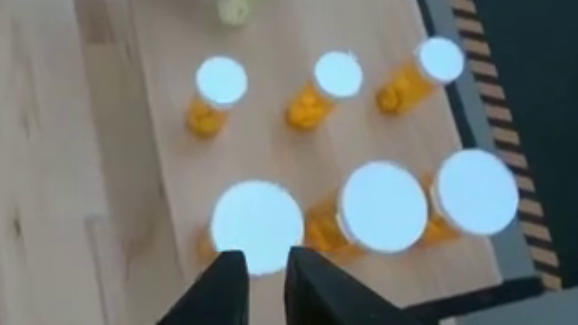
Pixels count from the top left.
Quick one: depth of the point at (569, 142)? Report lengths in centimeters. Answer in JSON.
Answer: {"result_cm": 168.6}
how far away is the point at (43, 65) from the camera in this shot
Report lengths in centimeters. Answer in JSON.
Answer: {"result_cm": 48.6}
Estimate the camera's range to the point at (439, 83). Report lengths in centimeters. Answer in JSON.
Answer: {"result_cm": 34.7}
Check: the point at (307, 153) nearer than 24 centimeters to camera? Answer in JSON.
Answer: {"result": false}
